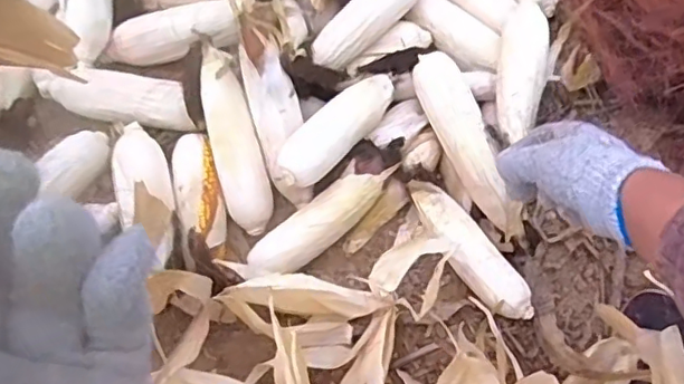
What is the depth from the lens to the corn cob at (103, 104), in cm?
77.3
